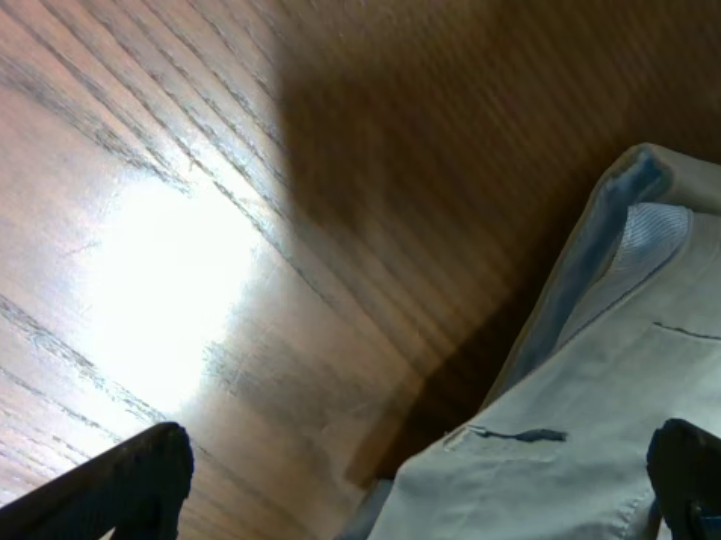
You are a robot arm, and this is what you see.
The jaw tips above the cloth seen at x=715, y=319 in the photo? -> No.
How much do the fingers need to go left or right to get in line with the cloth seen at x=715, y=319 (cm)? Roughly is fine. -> It's 10 centimeters to the right.
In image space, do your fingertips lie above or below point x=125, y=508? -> The fingertips appear above point x=125, y=508 in the photo.
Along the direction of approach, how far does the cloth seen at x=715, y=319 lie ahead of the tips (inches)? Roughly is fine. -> 3 inches in the pointing direction.
